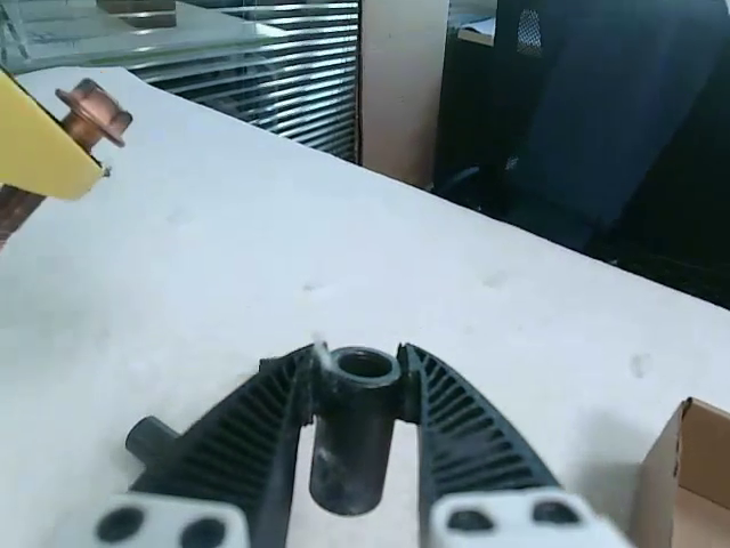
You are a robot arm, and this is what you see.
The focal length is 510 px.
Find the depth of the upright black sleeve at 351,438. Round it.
12 centimetres
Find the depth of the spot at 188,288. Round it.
34 centimetres
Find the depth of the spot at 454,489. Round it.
8 centimetres
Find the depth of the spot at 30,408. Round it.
25 centimetres
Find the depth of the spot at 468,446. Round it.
9 centimetres
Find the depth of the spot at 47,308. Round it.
30 centimetres
